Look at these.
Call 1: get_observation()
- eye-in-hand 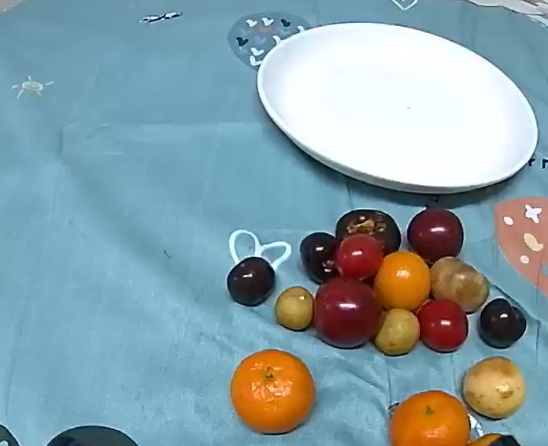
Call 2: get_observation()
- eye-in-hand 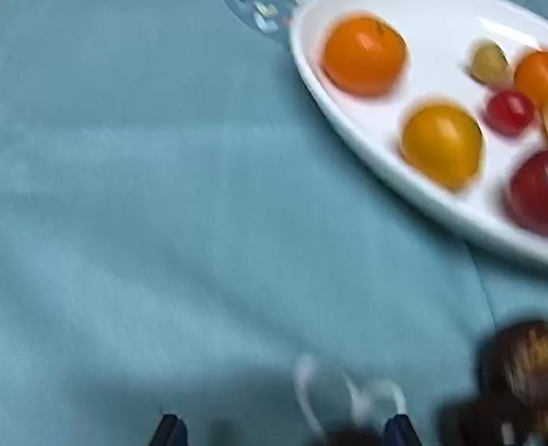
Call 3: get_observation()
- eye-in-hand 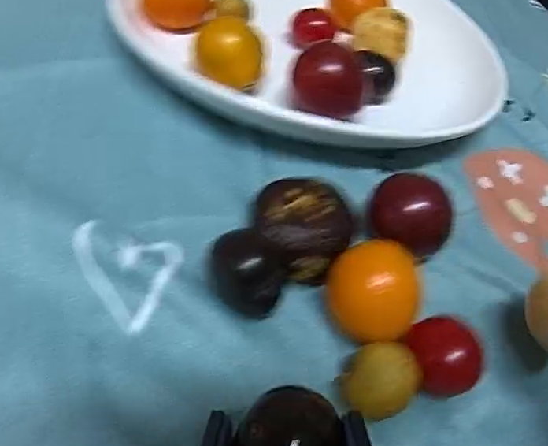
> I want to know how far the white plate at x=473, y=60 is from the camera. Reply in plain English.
Along the camera's viewing axis, the white plate at x=473, y=60 is 309 mm out.
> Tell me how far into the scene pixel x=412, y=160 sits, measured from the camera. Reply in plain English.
In camera coordinates, pixel x=412, y=160 has a depth of 257 mm.
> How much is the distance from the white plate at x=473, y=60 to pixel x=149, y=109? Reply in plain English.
The vector from the white plate at x=473, y=60 to pixel x=149, y=109 has a length of 221 mm.
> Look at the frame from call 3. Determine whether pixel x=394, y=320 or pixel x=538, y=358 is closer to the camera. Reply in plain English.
Out of pixel x=394, y=320 and pixel x=538, y=358, closest to the camera is pixel x=394, y=320.
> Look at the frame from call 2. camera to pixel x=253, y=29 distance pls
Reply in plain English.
The z-distance from the camera to pixel x=253, y=29 is 289 mm.
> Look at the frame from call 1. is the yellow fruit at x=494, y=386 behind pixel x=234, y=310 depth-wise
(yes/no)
No
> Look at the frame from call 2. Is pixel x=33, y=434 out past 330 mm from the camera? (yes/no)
No
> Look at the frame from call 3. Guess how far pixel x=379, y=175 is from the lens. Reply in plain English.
Pixel x=379, y=175 sits 242 mm from the camera.
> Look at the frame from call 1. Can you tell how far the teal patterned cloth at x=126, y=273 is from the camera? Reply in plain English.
In camera coordinates, the teal patterned cloth at x=126, y=273 has a depth of 318 mm.
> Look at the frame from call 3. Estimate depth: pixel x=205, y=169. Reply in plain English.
Relative to the camera, pixel x=205, y=169 sits at a depth of 221 mm.
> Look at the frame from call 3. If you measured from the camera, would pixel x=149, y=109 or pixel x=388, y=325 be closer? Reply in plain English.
Comparing pixel x=149, y=109 and pixel x=388, y=325, the smaller distance from the camera belongs to pixel x=388, y=325.
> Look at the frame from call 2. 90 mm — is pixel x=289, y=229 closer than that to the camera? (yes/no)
No
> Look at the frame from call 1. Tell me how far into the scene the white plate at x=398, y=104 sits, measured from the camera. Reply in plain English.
The white plate at x=398, y=104 has a depth from the camera of 444 mm.
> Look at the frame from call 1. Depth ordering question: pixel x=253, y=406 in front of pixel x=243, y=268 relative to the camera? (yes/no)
Yes
